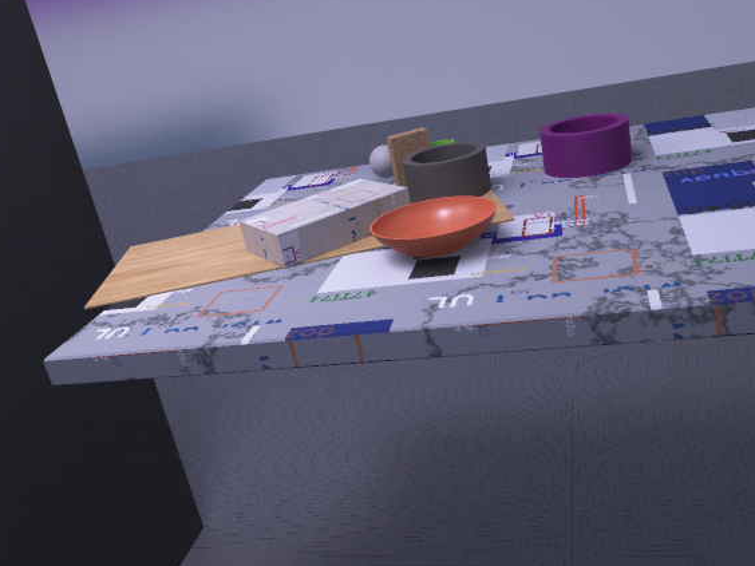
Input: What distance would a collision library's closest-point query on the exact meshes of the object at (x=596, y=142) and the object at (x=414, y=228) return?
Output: 163 millimeters.
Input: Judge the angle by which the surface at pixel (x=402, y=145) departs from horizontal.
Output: 90 deg.
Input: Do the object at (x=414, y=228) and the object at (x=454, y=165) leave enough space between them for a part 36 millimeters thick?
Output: Yep.
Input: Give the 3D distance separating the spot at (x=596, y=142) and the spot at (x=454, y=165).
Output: 157 millimeters.
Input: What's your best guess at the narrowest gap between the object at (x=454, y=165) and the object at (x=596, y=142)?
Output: 66 millimeters.
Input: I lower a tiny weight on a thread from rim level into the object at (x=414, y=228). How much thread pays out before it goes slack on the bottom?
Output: 28 millimeters.
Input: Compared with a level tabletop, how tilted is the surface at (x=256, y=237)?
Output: 90 deg.
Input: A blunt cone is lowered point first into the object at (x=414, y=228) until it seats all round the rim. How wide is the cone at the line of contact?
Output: 116 millimeters.
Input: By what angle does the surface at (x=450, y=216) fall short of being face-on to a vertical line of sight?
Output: 41 deg.
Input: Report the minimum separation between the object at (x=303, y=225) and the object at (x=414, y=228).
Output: 39 millimeters.
